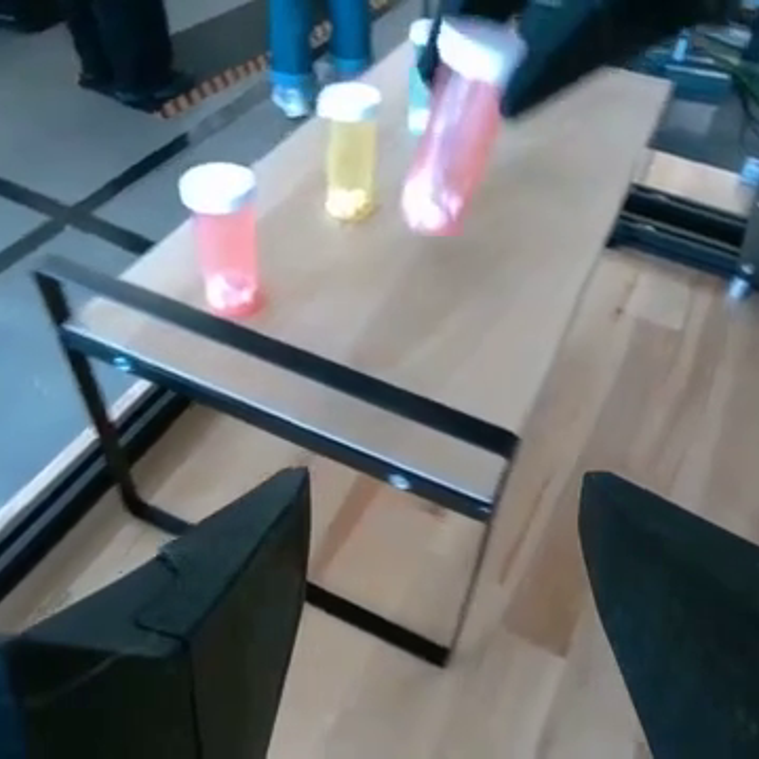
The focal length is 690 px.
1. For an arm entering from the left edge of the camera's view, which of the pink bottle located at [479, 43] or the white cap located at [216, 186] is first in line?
the white cap
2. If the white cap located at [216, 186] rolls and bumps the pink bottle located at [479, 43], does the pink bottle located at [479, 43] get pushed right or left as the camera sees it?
right
